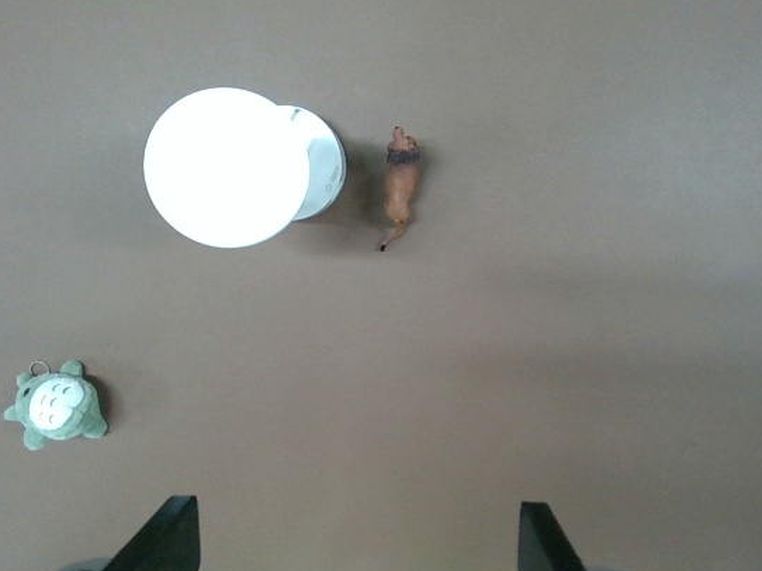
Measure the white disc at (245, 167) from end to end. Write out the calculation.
Actual size ≈ 11.5 cm
Endpoints: (144, 167), (308, 167)
Size in the image = 308 − 144 = 164 px
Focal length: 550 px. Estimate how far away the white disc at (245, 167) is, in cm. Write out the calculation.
Distance = focal length × actual size ÷ size in the image = 550 × 11.5 ÷ 164 = 38.6 cm
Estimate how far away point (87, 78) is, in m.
0.588
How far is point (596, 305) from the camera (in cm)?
63.0
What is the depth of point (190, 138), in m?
0.385
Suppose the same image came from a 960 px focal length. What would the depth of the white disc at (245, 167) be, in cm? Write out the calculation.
Distance = focal length × actual size ÷ size in the image = 960 × 11.5 ÷ 164 = 67.3 cm
